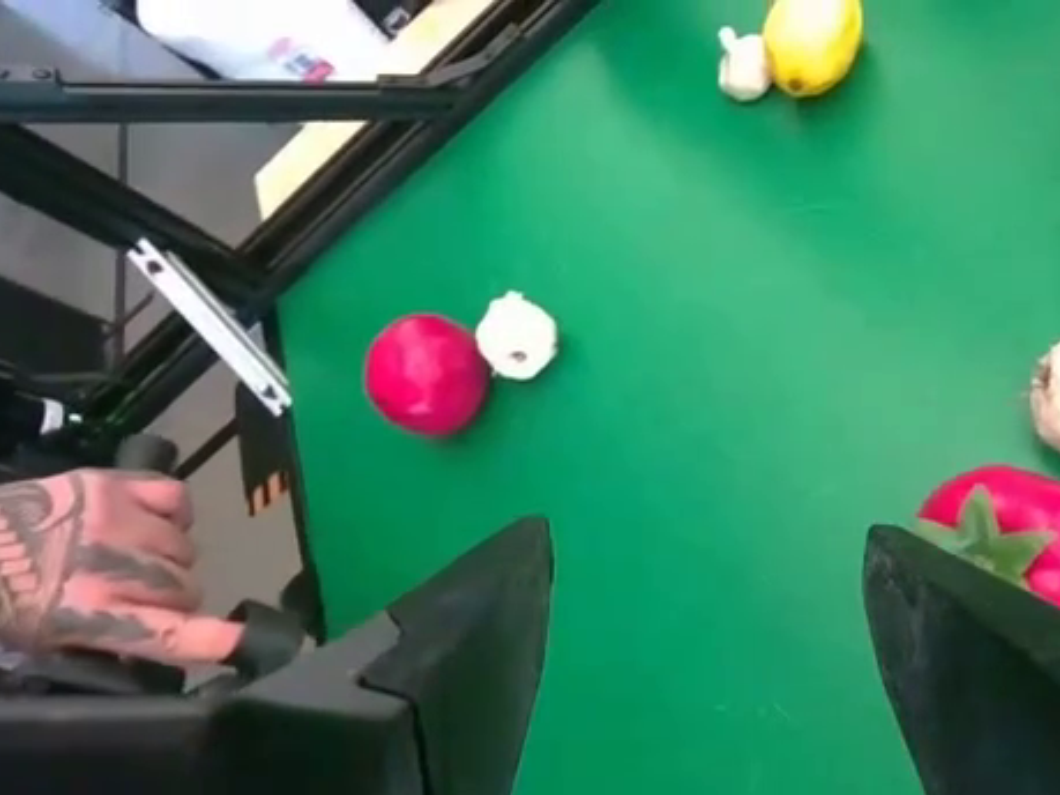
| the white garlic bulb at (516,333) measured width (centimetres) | 4.2 |
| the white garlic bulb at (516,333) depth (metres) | 0.408 |
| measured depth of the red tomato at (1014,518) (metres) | 0.229 |
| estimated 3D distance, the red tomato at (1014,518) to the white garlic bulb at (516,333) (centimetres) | 26.8 |
